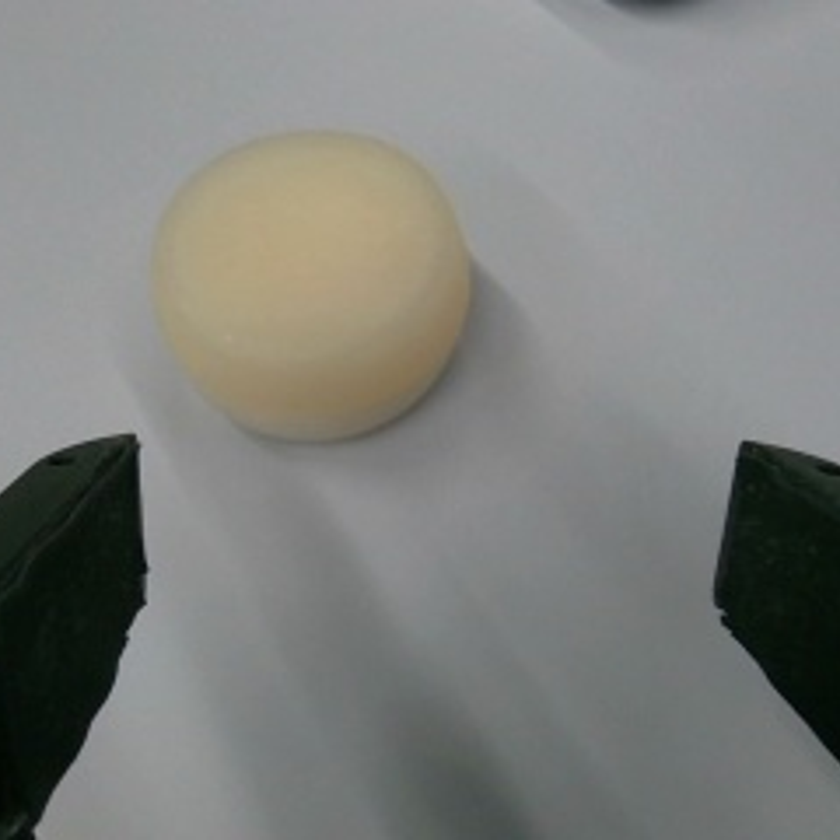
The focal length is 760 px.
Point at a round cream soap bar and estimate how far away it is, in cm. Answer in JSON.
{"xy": [313, 260], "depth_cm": 14.7}
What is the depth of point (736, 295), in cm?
17.6
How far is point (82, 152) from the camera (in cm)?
21.7
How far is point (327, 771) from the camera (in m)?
0.137
